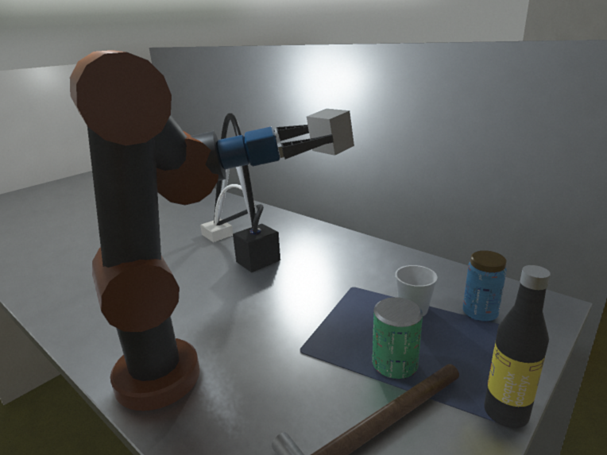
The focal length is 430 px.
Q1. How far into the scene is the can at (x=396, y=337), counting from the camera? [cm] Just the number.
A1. 64.4

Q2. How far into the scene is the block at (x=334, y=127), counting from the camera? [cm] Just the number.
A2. 67.0

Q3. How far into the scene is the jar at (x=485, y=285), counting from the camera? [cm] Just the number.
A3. 76.6

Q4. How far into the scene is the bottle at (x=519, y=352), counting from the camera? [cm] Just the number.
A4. 54.2

